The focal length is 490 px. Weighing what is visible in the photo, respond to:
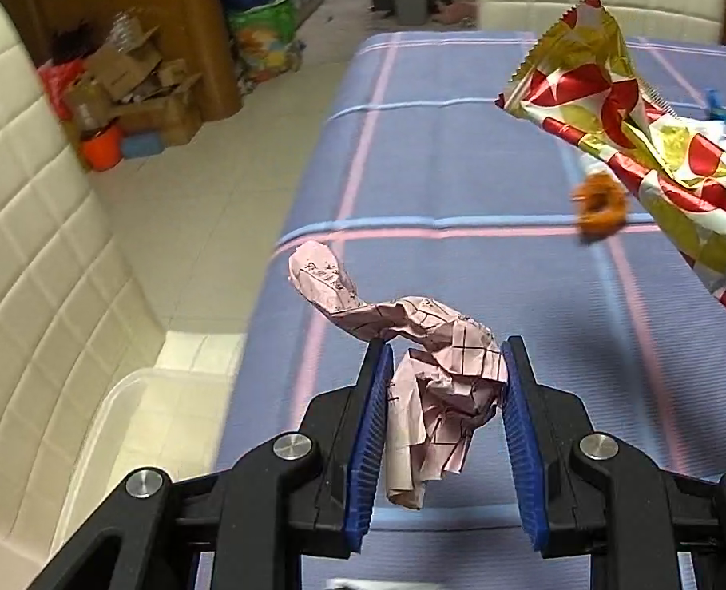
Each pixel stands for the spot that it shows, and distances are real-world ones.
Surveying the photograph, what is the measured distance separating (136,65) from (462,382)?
2206mm

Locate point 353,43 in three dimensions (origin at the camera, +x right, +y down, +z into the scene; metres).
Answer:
(-0.099, -1.491, 2.687)

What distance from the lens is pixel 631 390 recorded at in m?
0.191

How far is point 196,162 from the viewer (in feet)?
6.349

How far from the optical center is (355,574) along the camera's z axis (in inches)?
6.37

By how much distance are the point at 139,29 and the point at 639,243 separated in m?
2.245

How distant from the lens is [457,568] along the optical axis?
157 mm

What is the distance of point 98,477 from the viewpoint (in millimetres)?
378

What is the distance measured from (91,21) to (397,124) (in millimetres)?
2282

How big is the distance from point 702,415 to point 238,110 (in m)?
2.374

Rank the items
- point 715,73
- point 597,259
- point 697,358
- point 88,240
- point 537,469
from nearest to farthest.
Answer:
point 537,469, point 697,358, point 597,259, point 715,73, point 88,240

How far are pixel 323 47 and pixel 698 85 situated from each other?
272.4 cm

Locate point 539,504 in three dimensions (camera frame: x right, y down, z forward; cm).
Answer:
(2.7, 3.4, 7.0)

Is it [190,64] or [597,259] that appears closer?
[597,259]

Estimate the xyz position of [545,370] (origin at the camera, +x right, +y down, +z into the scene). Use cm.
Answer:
(8.0, 3.5, 20.7)

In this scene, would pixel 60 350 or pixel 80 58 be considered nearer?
pixel 60 350

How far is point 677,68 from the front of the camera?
1.334 feet

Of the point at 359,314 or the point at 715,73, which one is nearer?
the point at 359,314

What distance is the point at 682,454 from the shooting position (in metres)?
0.165

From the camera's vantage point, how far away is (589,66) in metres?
0.136

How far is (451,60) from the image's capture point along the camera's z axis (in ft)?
1.505

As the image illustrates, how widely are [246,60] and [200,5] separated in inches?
20.91

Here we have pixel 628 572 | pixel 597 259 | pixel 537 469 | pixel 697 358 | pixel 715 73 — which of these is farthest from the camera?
pixel 715 73
